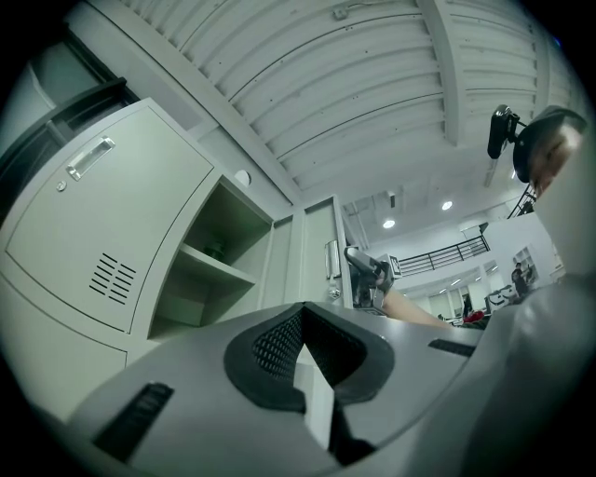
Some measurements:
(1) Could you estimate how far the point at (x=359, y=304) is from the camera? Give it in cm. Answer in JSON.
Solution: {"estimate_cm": 29.4}
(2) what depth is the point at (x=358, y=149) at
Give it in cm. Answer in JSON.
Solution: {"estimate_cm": 122.8}
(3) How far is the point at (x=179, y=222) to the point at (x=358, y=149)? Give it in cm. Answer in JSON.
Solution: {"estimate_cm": 155.1}
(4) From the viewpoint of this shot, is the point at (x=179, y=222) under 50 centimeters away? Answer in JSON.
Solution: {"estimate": true}
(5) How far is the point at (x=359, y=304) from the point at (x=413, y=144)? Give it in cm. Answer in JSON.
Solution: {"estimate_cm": 165.3}
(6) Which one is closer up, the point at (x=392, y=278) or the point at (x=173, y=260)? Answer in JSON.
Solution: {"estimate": "point at (x=173, y=260)"}
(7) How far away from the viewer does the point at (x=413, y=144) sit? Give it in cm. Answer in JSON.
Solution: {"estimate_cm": 102.9}
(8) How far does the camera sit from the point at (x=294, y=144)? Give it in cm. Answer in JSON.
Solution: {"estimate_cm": 125.5}
